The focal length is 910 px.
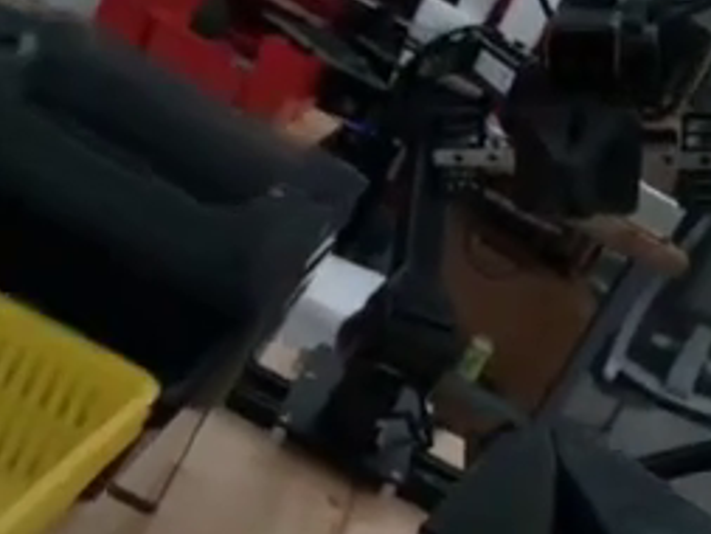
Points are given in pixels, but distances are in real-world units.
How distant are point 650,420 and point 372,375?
3.187m

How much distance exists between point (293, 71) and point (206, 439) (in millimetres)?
1998

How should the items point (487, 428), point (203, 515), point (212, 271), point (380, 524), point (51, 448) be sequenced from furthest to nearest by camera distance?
point (487, 428), point (380, 524), point (203, 515), point (212, 271), point (51, 448)

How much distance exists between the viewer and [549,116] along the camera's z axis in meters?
0.539

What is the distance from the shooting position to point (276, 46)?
260.6cm

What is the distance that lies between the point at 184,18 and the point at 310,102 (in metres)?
0.629

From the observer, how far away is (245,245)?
434 mm

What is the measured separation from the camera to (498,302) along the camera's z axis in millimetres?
2780

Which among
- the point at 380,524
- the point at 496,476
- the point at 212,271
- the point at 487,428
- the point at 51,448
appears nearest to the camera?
the point at 496,476

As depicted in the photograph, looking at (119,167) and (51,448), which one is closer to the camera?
(51,448)

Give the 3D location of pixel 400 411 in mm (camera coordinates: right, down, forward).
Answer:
(43, 133, 831)

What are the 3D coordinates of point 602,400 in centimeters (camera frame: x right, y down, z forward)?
(102.5, 55.2, 365.0)

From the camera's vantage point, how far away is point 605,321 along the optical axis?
9.288ft

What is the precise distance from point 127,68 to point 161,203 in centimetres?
16.0

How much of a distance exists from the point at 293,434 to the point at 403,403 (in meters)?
0.102

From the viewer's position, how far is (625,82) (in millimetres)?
529

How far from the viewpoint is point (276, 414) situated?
83.4 cm

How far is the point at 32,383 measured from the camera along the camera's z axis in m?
0.348

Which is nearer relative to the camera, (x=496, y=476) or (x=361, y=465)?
(x=496, y=476)

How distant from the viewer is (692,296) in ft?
11.263

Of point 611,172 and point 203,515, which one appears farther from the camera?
point 203,515

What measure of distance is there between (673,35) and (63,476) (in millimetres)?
430

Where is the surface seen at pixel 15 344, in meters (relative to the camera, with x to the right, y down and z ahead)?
(-0.121, 0.028, 0.345)
